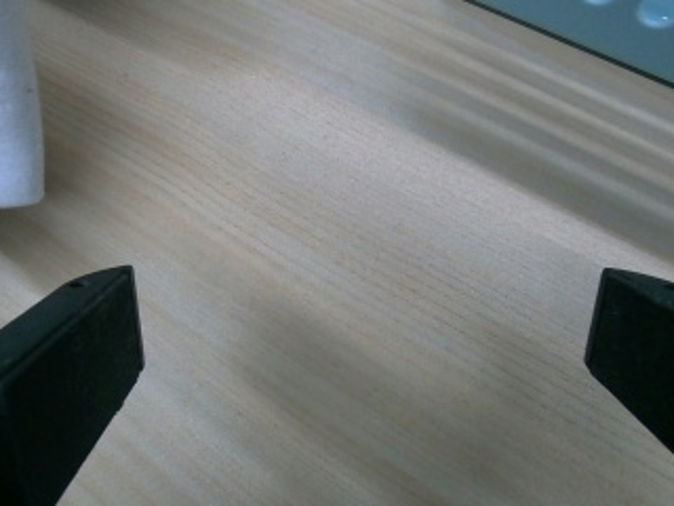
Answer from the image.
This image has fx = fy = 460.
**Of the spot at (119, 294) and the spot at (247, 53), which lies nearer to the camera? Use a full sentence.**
Comparing the spot at (119, 294) and the spot at (247, 53), the smaller distance from the camera belongs to the spot at (119, 294).

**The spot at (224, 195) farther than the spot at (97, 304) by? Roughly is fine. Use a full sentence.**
Along the optical axis, the spot at (224, 195) is offset behind the spot at (97, 304) by 65 millimetres.

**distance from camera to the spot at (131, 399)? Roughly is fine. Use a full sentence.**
Looking through the camera, the spot at (131, 399) is about 122 millimetres away.

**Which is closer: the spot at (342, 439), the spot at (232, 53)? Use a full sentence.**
Of the spot at (232, 53) and the spot at (342, 439), the one nearer the lens is the spot at (342, 439).

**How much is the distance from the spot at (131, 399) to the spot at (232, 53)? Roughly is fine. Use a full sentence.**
A straight line from the spot at (131, 399) to the spot at (232, 53) would be 109 millimetres long.

